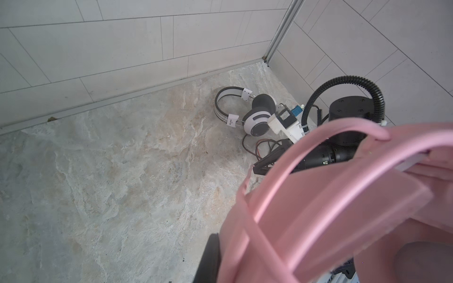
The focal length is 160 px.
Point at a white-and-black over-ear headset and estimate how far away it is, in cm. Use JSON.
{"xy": [253, 122], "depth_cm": 51.0}
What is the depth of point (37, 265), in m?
0.31
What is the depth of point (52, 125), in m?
0.42
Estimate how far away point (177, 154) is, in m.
0.48
